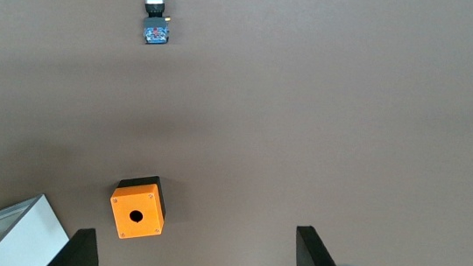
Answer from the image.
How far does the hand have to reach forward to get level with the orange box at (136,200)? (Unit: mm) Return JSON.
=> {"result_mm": 373}
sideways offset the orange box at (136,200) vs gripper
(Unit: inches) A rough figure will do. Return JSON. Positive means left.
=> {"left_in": 5}
